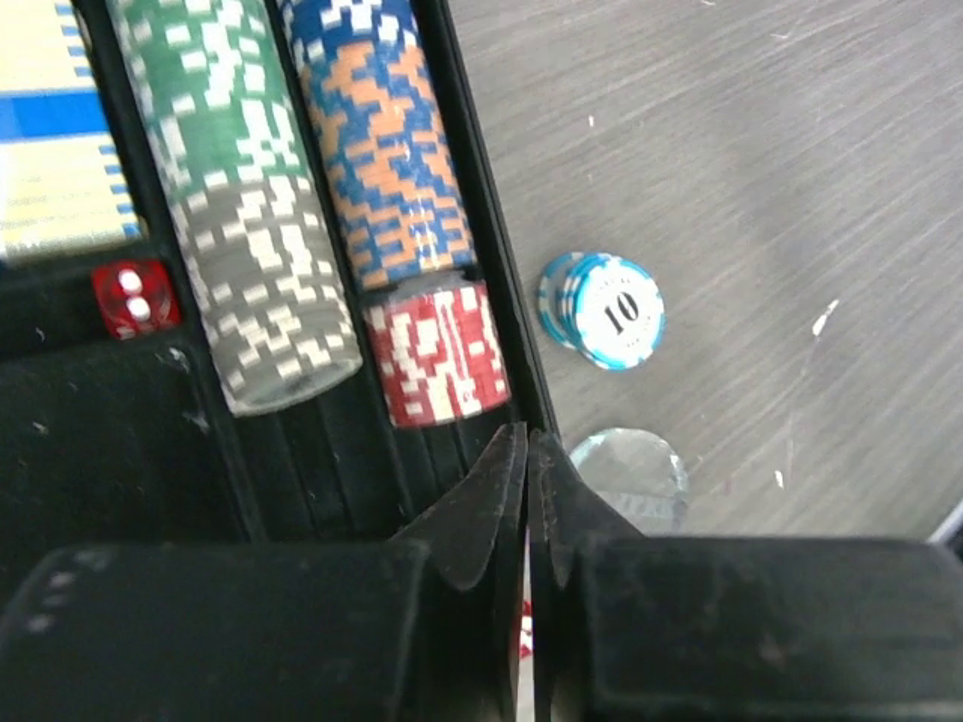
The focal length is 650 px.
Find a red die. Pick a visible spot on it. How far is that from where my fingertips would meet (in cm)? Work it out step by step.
Where the fingertips would meet: at (521, 443), depth ~ 14.9 cm
Red die: at (130, 282), depth ~ 17.3 cm
Forward = object depth - fingertip depth = 17.3 - 14.9 = 2.4 cm
Right of the fingertips ~ -10.6 cm
Down from the fingertips ~ -4.0 cm
Distance = sqrt(forward**2 + right**2 + down**2) = sqrt(2.4**2 + (-10.6)**2 + (-4.0)**2) = 11.6 cm
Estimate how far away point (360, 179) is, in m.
0.19
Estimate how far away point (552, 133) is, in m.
0.27
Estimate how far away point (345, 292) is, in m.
0.20
